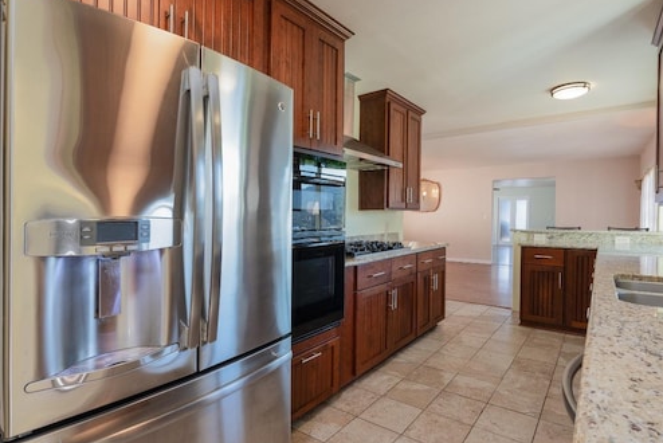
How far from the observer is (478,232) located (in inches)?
333

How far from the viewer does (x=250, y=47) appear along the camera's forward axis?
6.01 feet

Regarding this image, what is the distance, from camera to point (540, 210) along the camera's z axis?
8219 mm

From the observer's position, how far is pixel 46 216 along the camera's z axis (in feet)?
2.95

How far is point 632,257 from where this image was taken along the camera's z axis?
7.81 ft

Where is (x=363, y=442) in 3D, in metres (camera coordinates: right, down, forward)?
(0.18, 1.17, 1.85)

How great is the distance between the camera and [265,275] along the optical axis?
1400mm

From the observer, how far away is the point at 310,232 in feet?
6.66

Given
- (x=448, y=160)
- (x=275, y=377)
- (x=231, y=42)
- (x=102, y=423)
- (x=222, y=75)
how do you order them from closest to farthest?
(x=102, y=423) → (x=222, y=75) → (x=275, y=377) → (x=231, y=42) → (x=448, y=160)

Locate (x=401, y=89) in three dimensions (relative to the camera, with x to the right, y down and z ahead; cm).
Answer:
(71, -129, 345)

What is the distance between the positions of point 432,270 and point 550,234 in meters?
1.50

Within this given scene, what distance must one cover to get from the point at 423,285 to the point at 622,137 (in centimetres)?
442

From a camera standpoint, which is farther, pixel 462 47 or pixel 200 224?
pixel 462 47

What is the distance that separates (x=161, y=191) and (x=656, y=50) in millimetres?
3412

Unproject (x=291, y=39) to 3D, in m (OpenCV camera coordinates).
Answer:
(-0.21, -1.03, 2.06)

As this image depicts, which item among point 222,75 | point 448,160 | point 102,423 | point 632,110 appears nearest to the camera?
point 102,423

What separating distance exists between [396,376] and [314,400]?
0.80 meters

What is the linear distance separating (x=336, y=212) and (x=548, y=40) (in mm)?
1966

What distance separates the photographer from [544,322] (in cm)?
360

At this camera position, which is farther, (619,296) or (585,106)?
(585,106)

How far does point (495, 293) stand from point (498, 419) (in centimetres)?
366

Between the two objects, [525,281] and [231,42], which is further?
[525,281]

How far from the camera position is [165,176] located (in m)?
1.08
